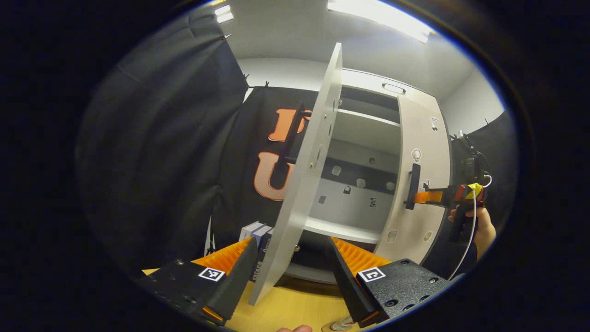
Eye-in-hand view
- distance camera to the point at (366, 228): 59 cm
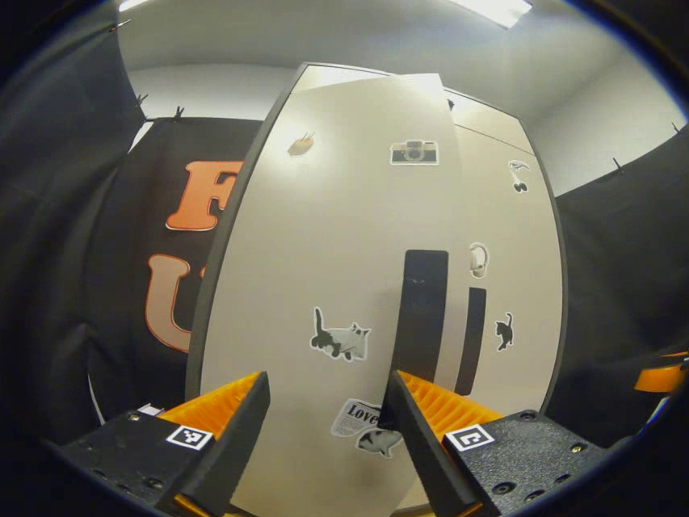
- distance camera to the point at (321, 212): 27 cm
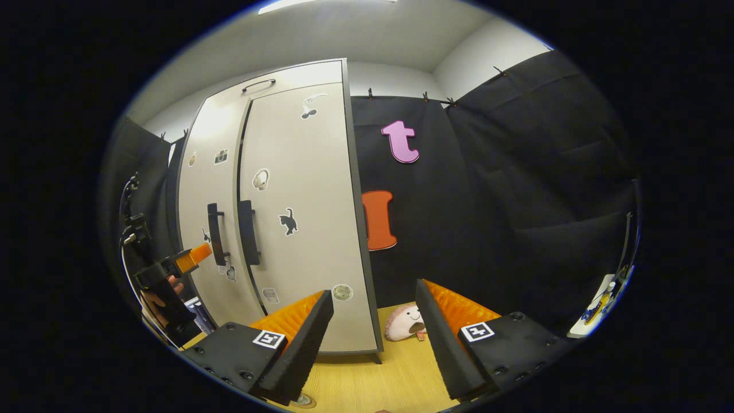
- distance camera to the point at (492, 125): 64 cm
